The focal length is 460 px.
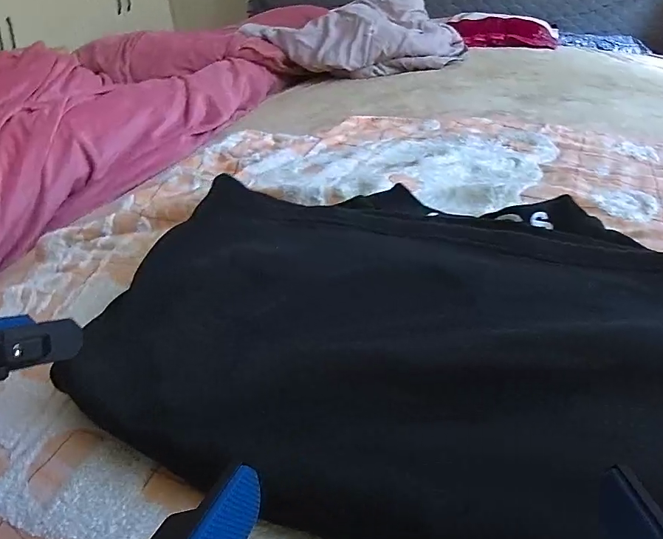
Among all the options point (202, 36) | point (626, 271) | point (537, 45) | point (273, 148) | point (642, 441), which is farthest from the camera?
point (537, 45)

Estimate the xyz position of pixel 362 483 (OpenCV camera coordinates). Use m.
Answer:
(0.009, 0.077, 0.151)

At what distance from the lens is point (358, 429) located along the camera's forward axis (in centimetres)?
16.7

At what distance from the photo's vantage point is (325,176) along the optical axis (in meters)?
0.445

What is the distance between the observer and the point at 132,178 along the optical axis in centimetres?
68.4

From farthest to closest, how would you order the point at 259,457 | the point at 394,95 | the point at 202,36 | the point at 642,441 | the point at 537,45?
the point at 537,45 → the point at 202,36 → the point at 394,95 → the point at 259,457 → the point at 642,441

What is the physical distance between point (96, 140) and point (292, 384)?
62.0 cm

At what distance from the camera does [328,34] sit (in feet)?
3.411

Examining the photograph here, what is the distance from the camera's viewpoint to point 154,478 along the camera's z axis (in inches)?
7.46

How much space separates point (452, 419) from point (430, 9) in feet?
6.590

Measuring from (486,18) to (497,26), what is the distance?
70 millimetres

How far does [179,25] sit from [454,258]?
9.830 ft

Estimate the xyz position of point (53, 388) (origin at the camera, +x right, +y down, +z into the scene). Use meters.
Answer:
(-0.204, 0.072, 0.273)

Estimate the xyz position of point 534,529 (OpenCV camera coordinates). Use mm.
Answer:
(65, 86, 121)

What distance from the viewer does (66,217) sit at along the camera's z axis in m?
0.630

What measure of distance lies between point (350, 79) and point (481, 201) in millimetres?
856

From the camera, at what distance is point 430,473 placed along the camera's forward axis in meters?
0.147

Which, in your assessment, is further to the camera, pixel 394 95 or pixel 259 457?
pixel 394 95

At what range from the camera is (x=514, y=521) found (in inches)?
4.94

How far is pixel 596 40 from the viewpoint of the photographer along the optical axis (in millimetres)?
1322

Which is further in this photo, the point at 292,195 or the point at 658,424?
the point at 292,195

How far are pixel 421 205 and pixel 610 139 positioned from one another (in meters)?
0.315

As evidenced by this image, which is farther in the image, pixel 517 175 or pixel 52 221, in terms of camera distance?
pixel 52 221
